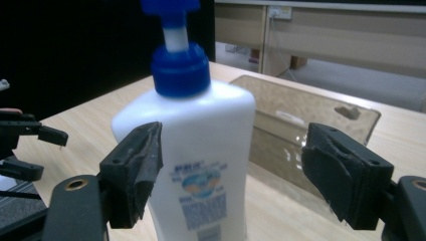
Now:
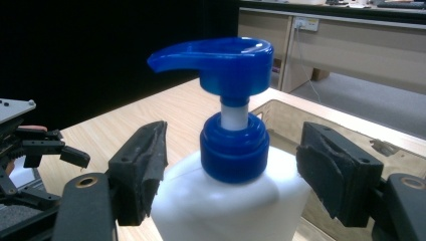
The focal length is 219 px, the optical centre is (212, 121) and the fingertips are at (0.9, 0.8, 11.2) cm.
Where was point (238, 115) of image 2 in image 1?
[178, 37]
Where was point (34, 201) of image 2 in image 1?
[17, 171]
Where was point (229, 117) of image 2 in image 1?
[171, 41]
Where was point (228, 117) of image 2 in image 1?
[171, 41]
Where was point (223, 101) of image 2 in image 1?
[163, 24]
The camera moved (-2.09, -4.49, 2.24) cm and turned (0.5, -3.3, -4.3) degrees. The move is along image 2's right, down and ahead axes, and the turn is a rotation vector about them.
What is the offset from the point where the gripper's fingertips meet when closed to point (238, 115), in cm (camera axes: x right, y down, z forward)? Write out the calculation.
Same point in image 1: (178, 37)
Lens distortion: small
Without the rotation = (178, 37) rotated by (-0.5, 3.3, 4.3) degrees = (197, 38)
Shift in y = 38 − 115 = -77 px
Pixels from centre = 38 − 121 = -83 px
Depth = (focal length × move down − pixels from centre × move ahead) ÷ shift = (219 × (-4.49) − (-83) × 2.24) ÷ (-77) = (-983.31 − (-185.92)) ÷ (-77) = -797.39 ÷ (-77) = 10.4 cm
Right of the camera = (x − centre x) × depth ÷ focal length = (238 − 212) × 10.4 ÷ 219 = 1.2 cm
Down from the camera = (y − centre y) × depth ÷ focal length = (115 − 121) × 10.4 ÷ 219 = -0.3 cm
Offset = (right, down, depth) − fingertips = (1.2, -0.3, 10.4) − (0.9, 0.8, 11.2) = (0.3, -1.1, -0.8) cm
Is that point where the fingertips would close? maybe
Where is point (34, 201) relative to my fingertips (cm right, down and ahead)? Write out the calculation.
Same point in image 1: (17, 171)
Lens distortion: small
Without the rotation = (17, 171) rotated by (-0.5, 3.3, 4.3) degrees = (35, 157)
Shift in y = 157 − 201 = -44 px
Pixels from centre = 157 − 121 = 36 px
Depth = (focal length × move down − pixels from centre × move ahead) ÷ shift = (219 × (-4.49) − 36 × 2.24) ÷ (-44) = (-983.31 − 80.64) ÷ (-44) = -1063.95 ÷ (-44) = 24.2 cm
Right of the camera ≈ -19.9 cm
Down from the camera ≈ 8.9 cm
Offset = (right, down, depth) − fingertips = (-19.9, 8.9, 24.2) − (0.9, 0.8, 11.2) = (-20.8, 8.1, 13.0) cm
Is that point where the fingertips would close? no
